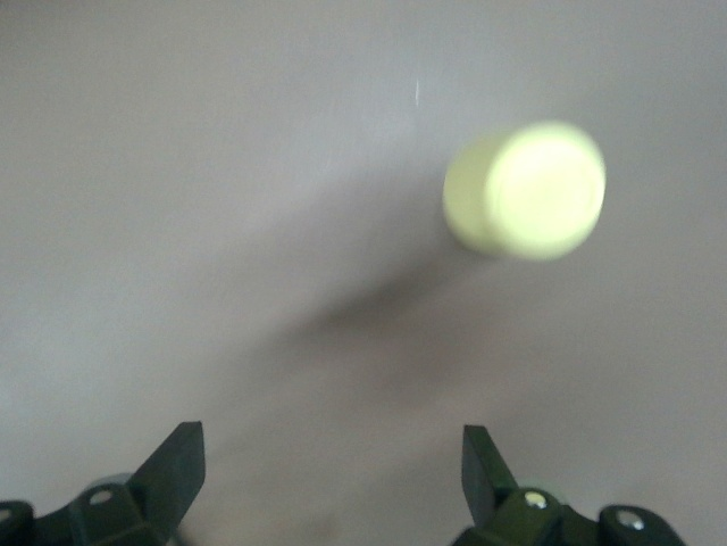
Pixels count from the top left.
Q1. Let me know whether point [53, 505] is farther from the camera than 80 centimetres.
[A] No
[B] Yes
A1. A

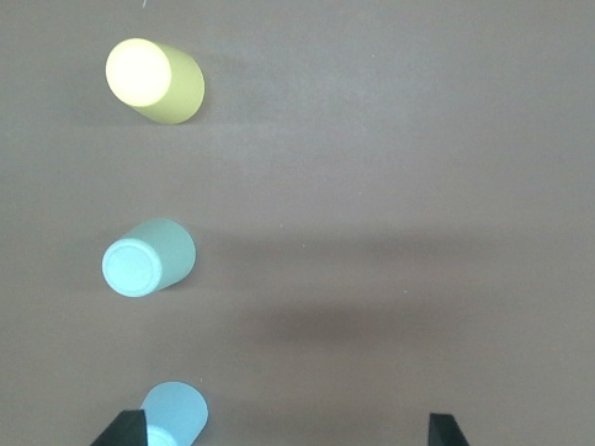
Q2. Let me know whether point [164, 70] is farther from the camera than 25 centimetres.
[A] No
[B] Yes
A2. B

